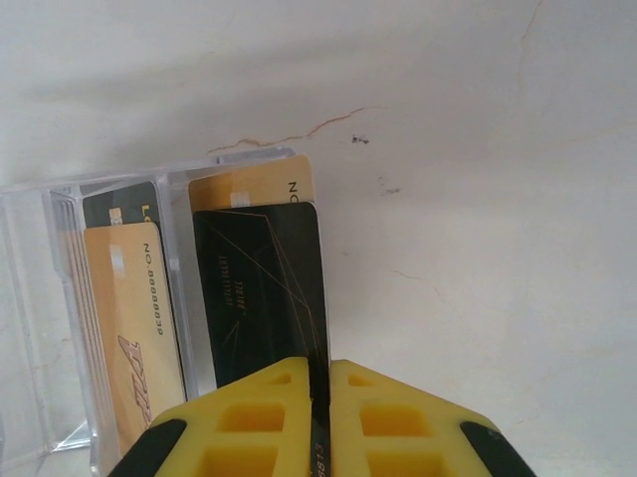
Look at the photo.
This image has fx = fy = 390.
<question>How far into the scene is the black card @ (261, 288), counting from the camera? A rough figure will do.</question>
<answer>10 centimeters</answer>
<question>Compute the depth of the spot at pixel (460, 159) in camera coordinates. A rough figure will do.</question>
<answer>15 centimeters</answer>
<question>Camera-to-spot at pixel (194, 144) range? A rough figure will do.</question>
<answer>15 centimeters</answer>
<question>Roughly how far is the black card @ (261, 288) from the spot at pixel (257, 123) in the actual scene? A rough figure will do.</question>
<answer>8 centimeters</answer>
